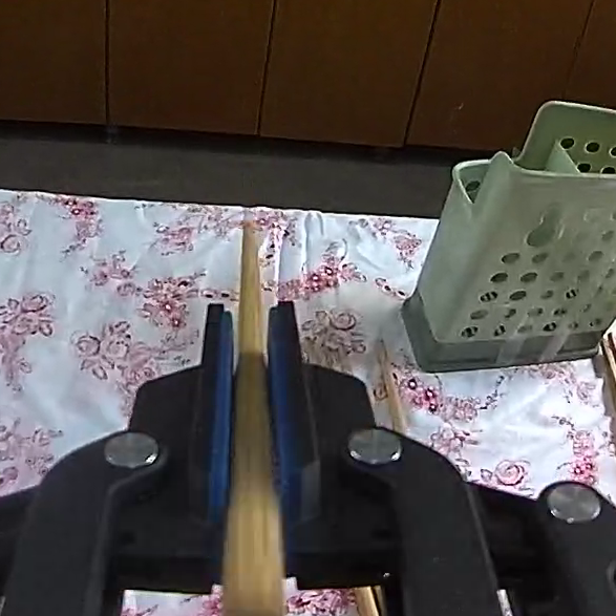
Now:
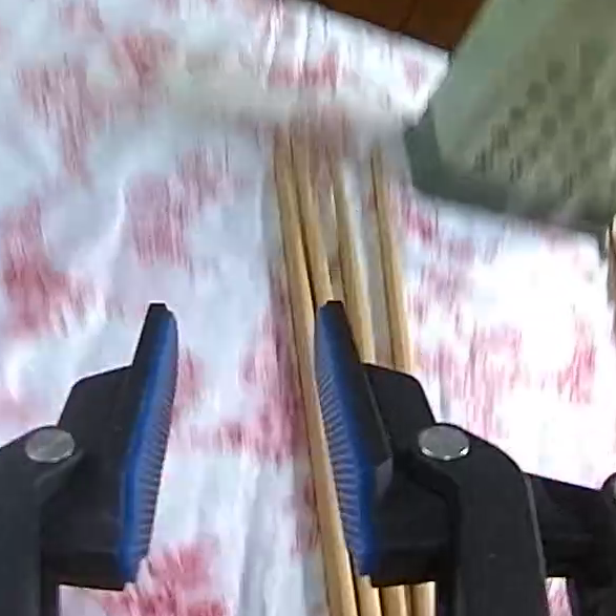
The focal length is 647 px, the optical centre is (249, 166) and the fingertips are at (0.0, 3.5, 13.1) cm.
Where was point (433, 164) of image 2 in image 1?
[429, 343]
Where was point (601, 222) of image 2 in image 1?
[591, 342]
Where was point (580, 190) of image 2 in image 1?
[563, 327]
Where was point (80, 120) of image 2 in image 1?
[132, 375]
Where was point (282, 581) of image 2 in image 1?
out of view
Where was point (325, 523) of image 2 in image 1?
out of view
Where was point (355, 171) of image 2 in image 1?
[364, 363]
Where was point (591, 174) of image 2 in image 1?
[568, 313]
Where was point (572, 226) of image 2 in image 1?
[563, 355]
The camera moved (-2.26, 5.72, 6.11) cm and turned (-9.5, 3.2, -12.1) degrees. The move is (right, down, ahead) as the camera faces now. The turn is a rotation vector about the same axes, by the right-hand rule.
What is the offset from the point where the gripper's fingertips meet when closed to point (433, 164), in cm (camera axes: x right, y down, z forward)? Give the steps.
Match in image 1: (429, 343)
Lens distortion: too large to triangulate
Estimated depth ≈ 29.2 cm
Right of the camera ≈ 8.6 cm
Down from the camera ≈ -0.1 cm
Offset = (right, down, depth) − fingertips = (8.6, -0.1, 29.2) − (0.0, 3.5, 13.1) = (8.6, -3.6, 16.1) cm
Would closing now pinch that exact spot? no
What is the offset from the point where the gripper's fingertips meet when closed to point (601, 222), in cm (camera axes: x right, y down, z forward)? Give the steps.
Match in image 1: (591, 342)
Lens distortion: large, but it has little effect on this depth
Corrected for the turn = (591, 342) rotated by (9.5, -3.2, 12.1) degrees = (504, 288)
Parallax in x = 504 − 601 = -97 px
Pixels from centre = 504 − 249 = 255 px
Depth = (focal length × move right − pixels from centre × move ahead) / parallax = (647 × (-2.26) − 255 × 6.11) / (-97) = (-1462.22 − 1558.05) / (-97) = -3020.27 / (-97) = 31.1 cm
Right of the camera ≈ 19.1 cm
Down from the camera ≈ 3.1 cm
Offset = (right, down, depth) − fingertips = (19.1, 3.1, 31.1) − (0.0, 3.5, 13.1) = (19.1, -0.4, 18.0) cm
Would closing now pinch that exact spot? no
